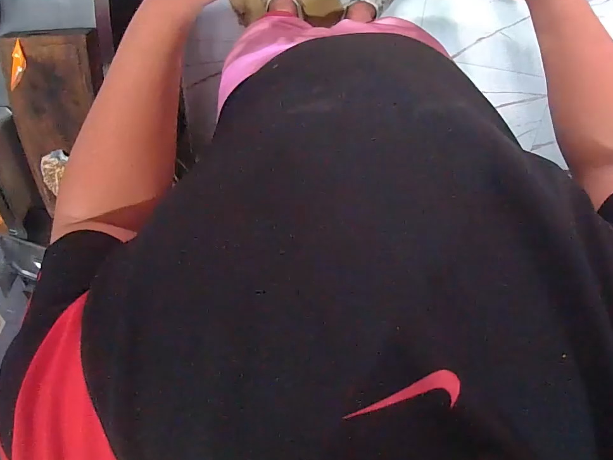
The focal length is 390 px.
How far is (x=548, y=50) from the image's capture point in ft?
1.08

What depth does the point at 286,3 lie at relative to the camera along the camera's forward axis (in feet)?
3.80

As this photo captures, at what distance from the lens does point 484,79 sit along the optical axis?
137.6 centimetres

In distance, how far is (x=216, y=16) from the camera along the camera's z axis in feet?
4.23

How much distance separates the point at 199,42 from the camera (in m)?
1.36

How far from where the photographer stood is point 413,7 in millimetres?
1169

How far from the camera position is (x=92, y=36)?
0.57 metres

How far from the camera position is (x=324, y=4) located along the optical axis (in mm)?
1233
